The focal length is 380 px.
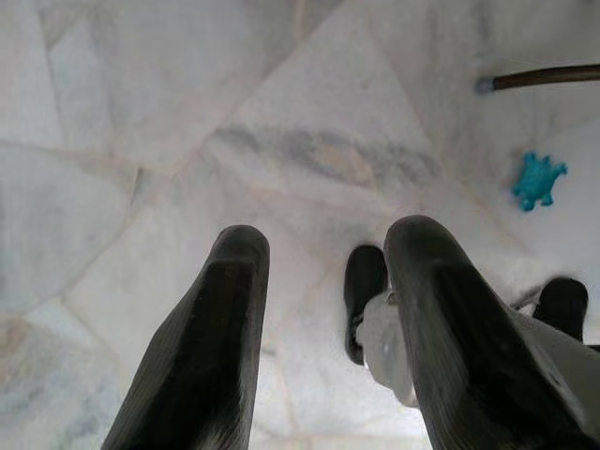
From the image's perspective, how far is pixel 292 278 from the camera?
653mm

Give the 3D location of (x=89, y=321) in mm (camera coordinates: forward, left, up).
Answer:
(680, 384, -175)

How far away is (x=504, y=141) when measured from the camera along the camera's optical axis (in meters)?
0.62

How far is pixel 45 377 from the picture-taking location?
2.252 ft

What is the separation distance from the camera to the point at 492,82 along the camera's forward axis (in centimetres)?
60.5

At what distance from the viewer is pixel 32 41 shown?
681mm

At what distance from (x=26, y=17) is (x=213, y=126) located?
39.7 centimetres

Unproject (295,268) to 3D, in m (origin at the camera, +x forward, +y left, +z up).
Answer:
(0.652, 0.013, -0.076)

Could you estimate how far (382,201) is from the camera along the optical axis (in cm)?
64.0

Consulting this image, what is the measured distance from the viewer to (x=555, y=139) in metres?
0.61

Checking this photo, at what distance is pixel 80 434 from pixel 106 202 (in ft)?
1.39

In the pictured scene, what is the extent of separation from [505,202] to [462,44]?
0.887 ft

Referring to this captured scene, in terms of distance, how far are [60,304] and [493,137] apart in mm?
807

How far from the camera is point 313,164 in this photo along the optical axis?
649 mm

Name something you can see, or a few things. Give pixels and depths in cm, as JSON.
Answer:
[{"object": "pale tiled floor", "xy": [142, 104], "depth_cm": 66.6}]
